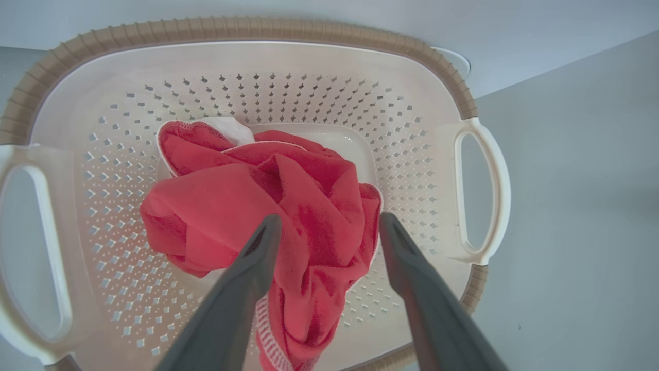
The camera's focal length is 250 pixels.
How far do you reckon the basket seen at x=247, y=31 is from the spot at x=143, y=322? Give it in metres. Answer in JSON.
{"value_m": 0.218}

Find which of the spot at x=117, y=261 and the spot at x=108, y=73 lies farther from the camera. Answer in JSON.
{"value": "spot at x=117, y=261"}

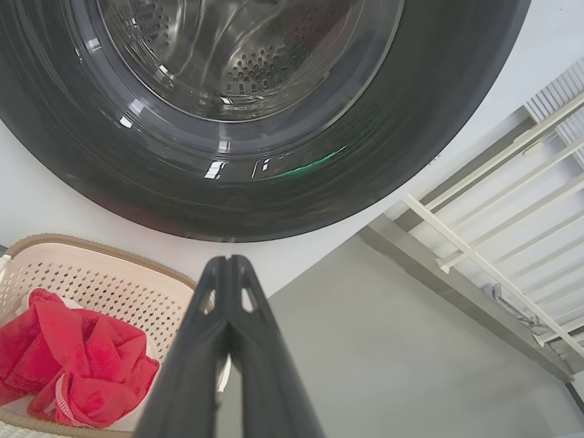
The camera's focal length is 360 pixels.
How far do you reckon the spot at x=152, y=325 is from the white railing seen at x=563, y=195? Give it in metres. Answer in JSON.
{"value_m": 1.778}

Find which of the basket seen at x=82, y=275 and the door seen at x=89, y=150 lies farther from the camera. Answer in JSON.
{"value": "basket"}

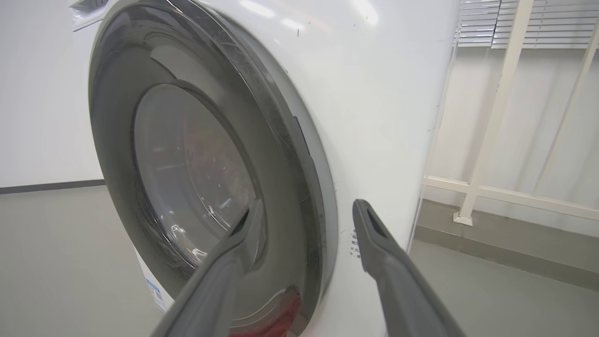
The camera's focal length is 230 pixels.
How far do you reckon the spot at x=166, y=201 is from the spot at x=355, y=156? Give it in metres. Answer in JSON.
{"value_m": 0.372}

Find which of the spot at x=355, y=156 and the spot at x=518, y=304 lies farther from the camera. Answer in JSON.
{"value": "spot at x=518, y=304"}

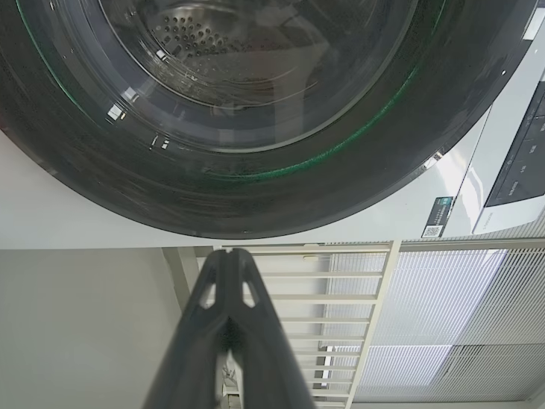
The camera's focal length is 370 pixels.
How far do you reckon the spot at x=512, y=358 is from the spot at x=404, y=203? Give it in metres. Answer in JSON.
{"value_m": 2.619}

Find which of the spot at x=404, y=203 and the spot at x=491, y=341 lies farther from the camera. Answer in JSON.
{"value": "spot at x=491, y=341"}

